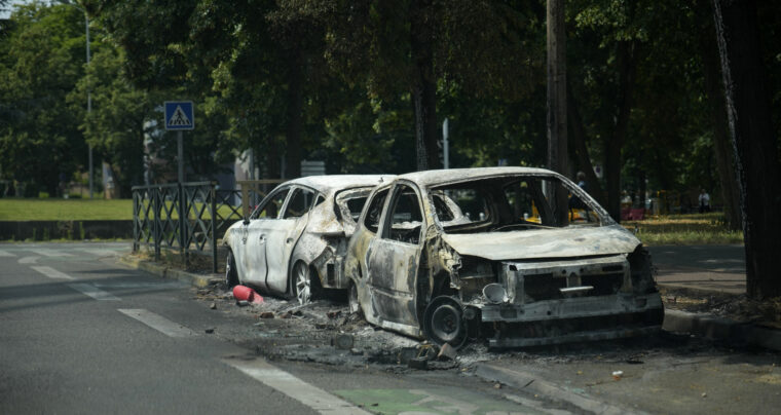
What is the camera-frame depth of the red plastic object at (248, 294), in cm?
1237.5
